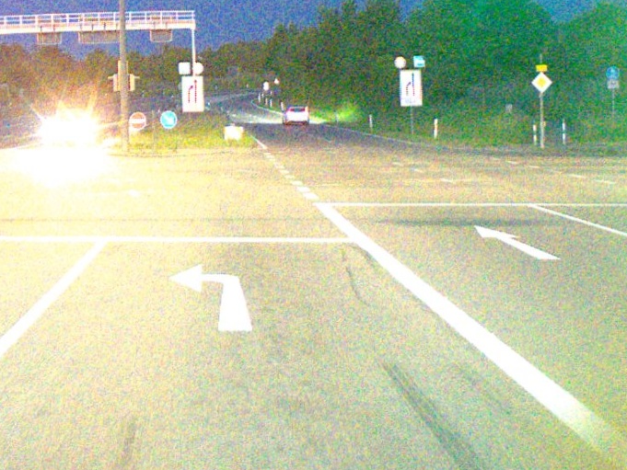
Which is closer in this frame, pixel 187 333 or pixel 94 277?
pixel 187 333

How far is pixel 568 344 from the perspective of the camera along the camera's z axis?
1077 centimetres

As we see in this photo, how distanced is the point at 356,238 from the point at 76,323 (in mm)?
8564

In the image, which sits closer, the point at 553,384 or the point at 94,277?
the point at 553,384

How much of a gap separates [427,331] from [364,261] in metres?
5.32

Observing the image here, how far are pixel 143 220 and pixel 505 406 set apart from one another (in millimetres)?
15072

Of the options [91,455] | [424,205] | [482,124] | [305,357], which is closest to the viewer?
[91,455]

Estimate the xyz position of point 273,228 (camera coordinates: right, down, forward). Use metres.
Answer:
(-0.57, -0.09, 21.46)

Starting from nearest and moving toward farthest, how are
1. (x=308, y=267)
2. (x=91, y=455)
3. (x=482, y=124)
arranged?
(x=91, y=455) → (x=308, y=267) → (x=482, y=124)

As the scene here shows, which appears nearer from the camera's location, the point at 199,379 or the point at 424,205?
the point at 199,379

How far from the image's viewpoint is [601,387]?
907cm

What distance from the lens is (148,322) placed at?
38.3ft

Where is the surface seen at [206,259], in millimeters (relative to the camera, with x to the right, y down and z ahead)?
(-1222, 267, 16928)

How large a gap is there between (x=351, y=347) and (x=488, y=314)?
7.21 ft

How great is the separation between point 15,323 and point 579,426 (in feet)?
17.4

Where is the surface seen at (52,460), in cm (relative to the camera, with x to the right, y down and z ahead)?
(-121, 100, 693)

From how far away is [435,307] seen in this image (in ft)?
41.8

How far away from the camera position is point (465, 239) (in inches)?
780

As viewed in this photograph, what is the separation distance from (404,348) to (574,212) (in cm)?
1486

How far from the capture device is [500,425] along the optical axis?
8015mm

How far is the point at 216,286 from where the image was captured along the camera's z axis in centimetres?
1425

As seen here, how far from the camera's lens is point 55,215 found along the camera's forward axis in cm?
2401

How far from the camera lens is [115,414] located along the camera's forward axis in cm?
803
